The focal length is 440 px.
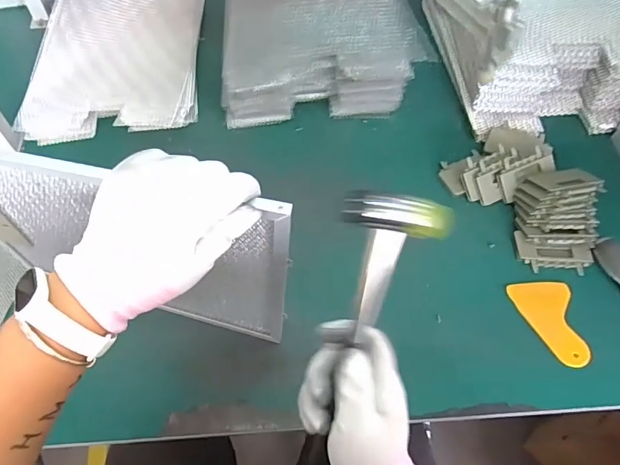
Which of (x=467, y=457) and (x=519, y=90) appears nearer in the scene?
(x=519, y=90)

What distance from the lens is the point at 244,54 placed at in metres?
0.65

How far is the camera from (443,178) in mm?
641

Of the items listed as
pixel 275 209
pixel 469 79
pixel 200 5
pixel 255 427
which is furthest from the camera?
pixel 200 5

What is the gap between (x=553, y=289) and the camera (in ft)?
1.85

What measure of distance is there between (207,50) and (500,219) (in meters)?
0.54

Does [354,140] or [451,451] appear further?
[451,451]

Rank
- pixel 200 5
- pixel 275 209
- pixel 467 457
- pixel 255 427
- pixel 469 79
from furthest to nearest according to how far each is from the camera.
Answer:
pixel 467 457 → pixel 200 5 → pixel 469 79 → pixel 255 427 → pixel 275 209

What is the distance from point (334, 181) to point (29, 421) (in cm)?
52.1

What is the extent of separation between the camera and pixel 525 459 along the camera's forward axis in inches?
43.98

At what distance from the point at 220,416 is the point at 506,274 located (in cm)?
40.5

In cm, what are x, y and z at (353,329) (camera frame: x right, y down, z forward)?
(3.0, 7.3, 33.6)

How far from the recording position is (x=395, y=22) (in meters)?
0.66

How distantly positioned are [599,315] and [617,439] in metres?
0.52

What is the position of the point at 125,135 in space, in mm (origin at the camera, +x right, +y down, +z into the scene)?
(-291, -152, 652)

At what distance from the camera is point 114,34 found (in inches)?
28.36

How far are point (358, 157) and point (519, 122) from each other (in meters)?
0.23

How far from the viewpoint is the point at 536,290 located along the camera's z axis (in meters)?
0.56

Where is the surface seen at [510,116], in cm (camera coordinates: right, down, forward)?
(28.3, -16.7, 68.8)

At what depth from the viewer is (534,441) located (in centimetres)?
110.4

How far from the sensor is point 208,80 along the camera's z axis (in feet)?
2.35

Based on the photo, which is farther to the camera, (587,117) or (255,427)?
(587,117)

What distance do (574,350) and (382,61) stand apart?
422mm
